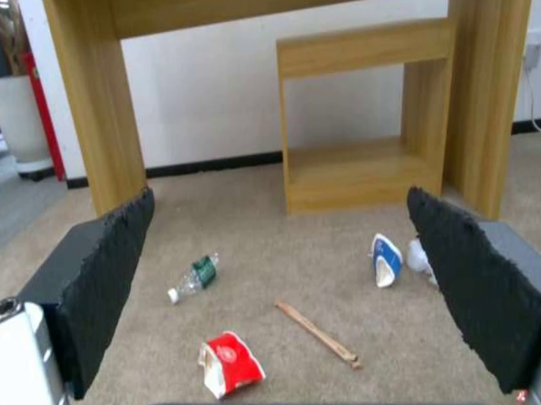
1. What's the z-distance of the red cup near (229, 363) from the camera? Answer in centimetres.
around 65.8 cm
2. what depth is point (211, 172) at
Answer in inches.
around 65.5 in
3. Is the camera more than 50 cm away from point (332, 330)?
yes
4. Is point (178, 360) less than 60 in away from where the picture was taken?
yes
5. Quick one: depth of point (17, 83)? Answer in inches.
around 67.5 in
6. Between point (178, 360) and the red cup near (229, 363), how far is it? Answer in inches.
around 6.1 in
